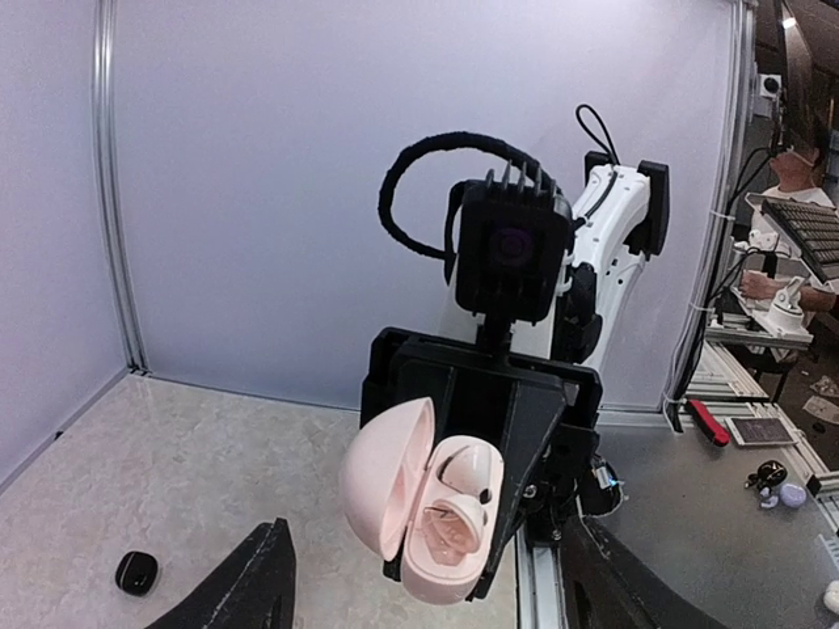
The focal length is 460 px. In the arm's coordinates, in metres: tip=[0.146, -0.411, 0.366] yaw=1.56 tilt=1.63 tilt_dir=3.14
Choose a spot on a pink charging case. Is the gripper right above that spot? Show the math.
Pink charging case: pixel (414, 494)
Spot straight below the gripper: (425, 568)
Offset right in the image ≈ -0.003 m
Offset up in the image ≈ 0.017 m
Image right, in the arm's axes = (cos(yaw), sin(yaw)) = (cos(1.56), sin(1.56)) = (0.011, 1.000)
Image up, in the arm's axes = (-sin(yaw), cos(yaw)) = (-1.000, 0.011)
Move = offset right × image right + offset up × image up = -0.003 × (0.011, 1.000) + 0.017 × (-1.000, 0.011) = (-0.017, -0.003) m
Goal = tip + move = (0.146, -0.411) + (-0.017, -0.003) = (0.129, -0.414) m
Distance to move = √((-0.017)² + (-0.003)²) = 0.017 m
Lined up (within 0.02 m)? 0.017 < 0.02, so yes
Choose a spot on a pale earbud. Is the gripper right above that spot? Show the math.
Pale earbud: pixel (464, 472)
Spot straight below the gripper: (425, 568)
Offset right in the image ≈ 0.010 m
Offset up in the image ≈ 0.023 m
Image right, in the arm's axes = (cos(yaw), sin(yaw)) = (cos(1.56), sin(1.56)) = (0.011, 1.000)
Image up, in the arm's axes = (-sin(yaw), cos(yaw)) = (-1.000, 0.011)
Move = offset right × image right + offset up × image up = 0.010 × (0.011, 1.000) + 0.023 × (-1.000, 0.011) = (-0.023, 0.010) m
Goal = tip + move = (0.146, -0.411) + (-0.023, 0.010) = (0.123, -0.401) m
Distance to move = √((-0.023)² + 0.010²) = 0.025 m
Lined up (within 0.02 m)? 0.025 ≥ 0.02, so no
